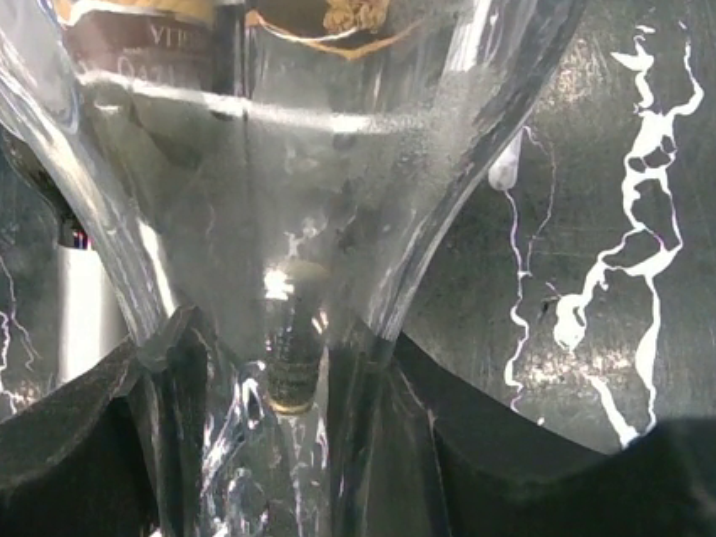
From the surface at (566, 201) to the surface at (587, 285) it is 3 centimetres.
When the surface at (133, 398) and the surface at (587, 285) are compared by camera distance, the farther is the surface at (587, 285).
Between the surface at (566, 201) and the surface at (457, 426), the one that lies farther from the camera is the surface at (566, 201).
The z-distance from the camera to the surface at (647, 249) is 27 centimetres.
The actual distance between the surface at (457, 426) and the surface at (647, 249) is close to 21 centimetres.
